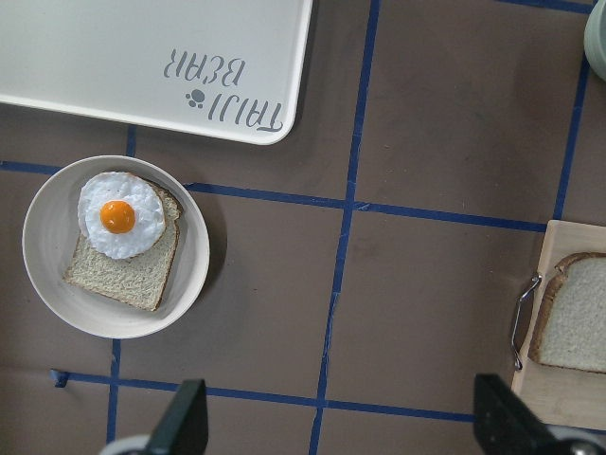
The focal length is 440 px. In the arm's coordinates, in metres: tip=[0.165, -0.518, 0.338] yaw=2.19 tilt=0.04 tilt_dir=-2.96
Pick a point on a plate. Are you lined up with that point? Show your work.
Plate: at (51, 229)
Where the gripper would land: (311, 255)
Offset right in the image ≈ -0.285 m
Offset up in the image ≈ 0.036 m
Image right, in the arm's axes = (cos(yaw), sin(yaw)) = (cos(2.19), sin(2.19)) = (-0.580, 0.814)
Image up, in the arm's axes = (-sin(yaw), cos(yaw)) = (-0.814, -0.580)
Move = offset right × image right + offset up × image up = -0.285 × (-0.580, 0.814) + 0.036 × (-0.814, -0.580) = (0.136, -0.253) m
Target = tip + move = (0.165, -0.518) + (0.136, -0.253) = (0.301, -0.771) m
Distance to move = √(0.136² + (-0.253)²) = 0.287 m
Lined up (within 0.02 m)? 0.287 ≥ 0.02, so no
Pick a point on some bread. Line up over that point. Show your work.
Bread: at (569, 336)
Where the gripper would land: (311, 255)
Offset right in the image ≈ 0.286 m
Offset up in the image ≈ -0.093 m
Image right, in the arm's axes = (cos(yaw), sin(yaw)) = (cos(2.19), sin(2.19)) = (-0.580, 0.814)
Image up, in the arm's axes = (-sin(yaw), cos(yaw)) = (-0.814, -0.580)
Move = offset right × image right + offset up × image up = 0.286 × (-0.580, 0.814) + (-0.093) × (-0.814, -0.580) = (-0.090, 0.287) m
Target = tip + move = (0.165, -0.518) + (-0.090, 0.287) = (0.075, -0.231) m
Distance to move = √((-0.090)² + 0.287²) = 0.301 m
Lined up before moving (within 0.02 m)? 0.301 ≥ 0.02, so no
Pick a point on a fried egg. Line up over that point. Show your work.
Fried egg: at (120, 213)
Where the gripper would land: (311, 255)
Offset right in the image ≈ -0.197 m
Offset up in the image ≈ 0.053 m
Image right, in the arm's axes = (cos(yaw), sin(yaw)) = (cos(2.19), sin(2.19)) = (-0.580, 0.814)
Image up, in the arm's axes = (-sin(yaw), cos(yaw)) = (-0.814, -0.580)
Move = offset right × image right + offset up × image up = -0.197 × (-0.580, 0.814) + 0.053 × (-0.814, -0.580) = (0.071, -0.191) m
Target = tip + move = (0.165, -0.518) + (0.071, -0.191) = (0.236, -0.709) m
Distance to move = √(0.071² + (-0.191)²) = 0.204 m
Lined up before moving (within 0.02 m)? 0.204 ≥ 0.02, so no
